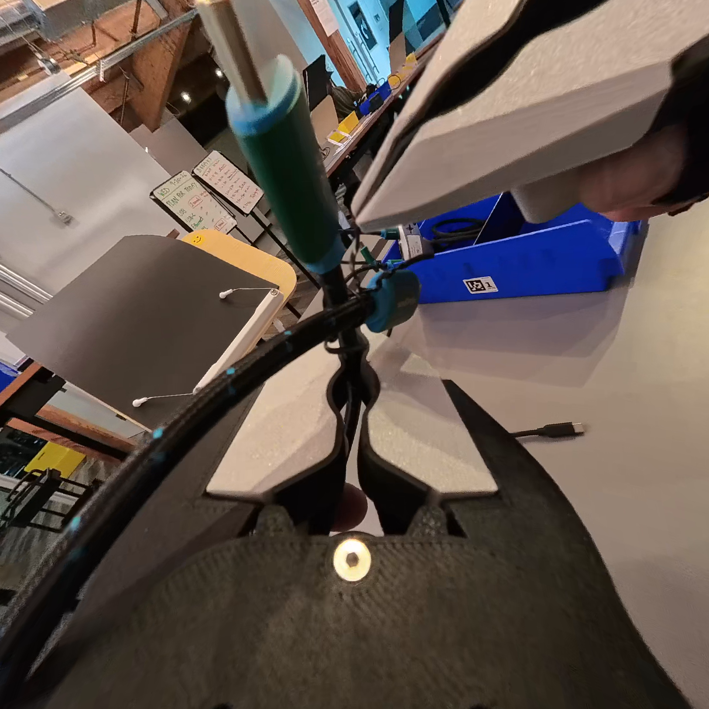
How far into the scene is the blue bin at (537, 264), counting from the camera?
33.2 centimeters.
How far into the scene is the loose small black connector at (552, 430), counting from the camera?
26.8 centimeters.
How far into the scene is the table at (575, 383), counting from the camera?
28.8 centimeters.
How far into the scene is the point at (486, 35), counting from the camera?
6.8 centimeters.
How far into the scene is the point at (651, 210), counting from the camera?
10.3 centimeters.
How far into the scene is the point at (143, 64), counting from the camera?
482.0 centimeters.
